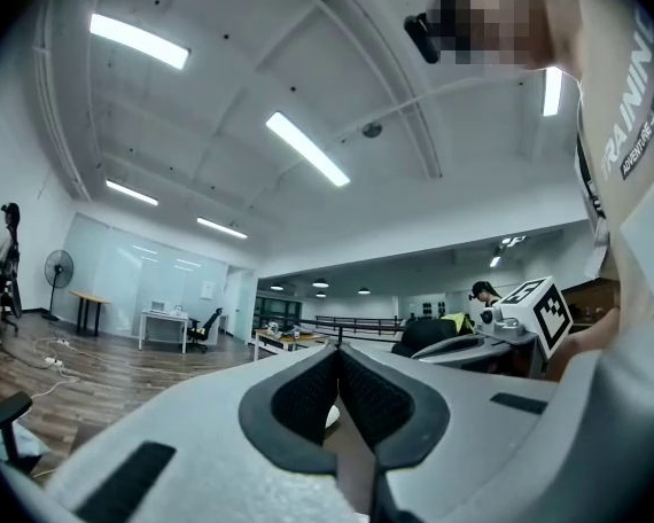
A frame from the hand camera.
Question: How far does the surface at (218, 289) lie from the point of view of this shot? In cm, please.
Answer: 432.3 centimetres

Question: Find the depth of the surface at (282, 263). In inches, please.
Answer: 178.9 inches

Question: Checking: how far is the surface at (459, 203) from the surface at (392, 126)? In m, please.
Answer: 1.496 metres

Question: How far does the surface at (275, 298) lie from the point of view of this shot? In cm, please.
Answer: 508.7 centimetres

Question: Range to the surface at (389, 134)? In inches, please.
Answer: 81.8 inches

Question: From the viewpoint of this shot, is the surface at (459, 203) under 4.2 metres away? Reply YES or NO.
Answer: YES

